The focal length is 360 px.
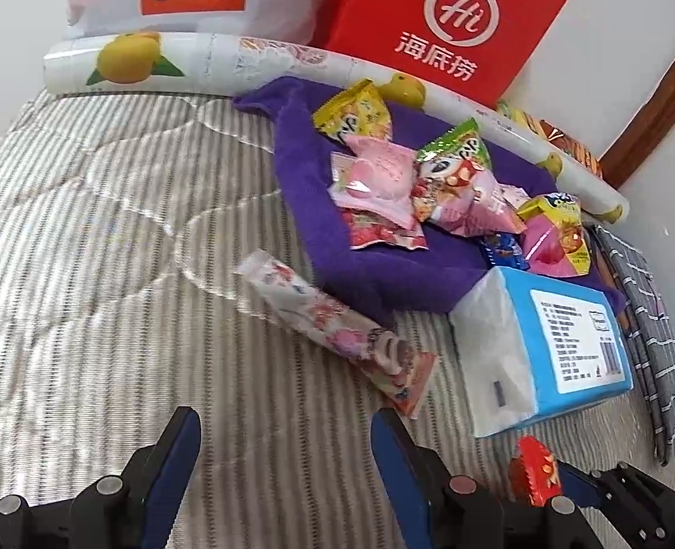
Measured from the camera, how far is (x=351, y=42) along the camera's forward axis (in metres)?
0.319

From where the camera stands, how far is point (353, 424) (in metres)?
0.174

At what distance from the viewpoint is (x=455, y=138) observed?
30.7cm

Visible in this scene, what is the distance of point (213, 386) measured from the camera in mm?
158

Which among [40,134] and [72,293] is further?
[40,134]

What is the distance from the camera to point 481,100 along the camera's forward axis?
1.273ft

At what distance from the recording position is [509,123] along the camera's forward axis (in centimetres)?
37.4

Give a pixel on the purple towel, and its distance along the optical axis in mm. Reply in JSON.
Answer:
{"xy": [309, 195], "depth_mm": 199}

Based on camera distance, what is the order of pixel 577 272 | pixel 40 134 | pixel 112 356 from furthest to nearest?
pixel 577 272 → pixel 40 134 → pixel 112 356

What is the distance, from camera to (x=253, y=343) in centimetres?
17.8

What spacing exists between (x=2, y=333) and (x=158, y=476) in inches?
5.58

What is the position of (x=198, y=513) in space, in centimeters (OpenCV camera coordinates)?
(-5.7, 10.1, 12.1)

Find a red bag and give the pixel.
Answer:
(444, 7)

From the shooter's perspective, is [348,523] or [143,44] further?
[143,44]

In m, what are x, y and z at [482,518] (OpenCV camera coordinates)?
(0.033, 0.050, 0.060)

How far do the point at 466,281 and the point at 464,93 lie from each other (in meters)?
0.288

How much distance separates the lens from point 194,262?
19.3 cm

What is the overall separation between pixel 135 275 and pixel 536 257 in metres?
0.325

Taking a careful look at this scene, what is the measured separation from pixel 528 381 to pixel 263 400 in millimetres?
138
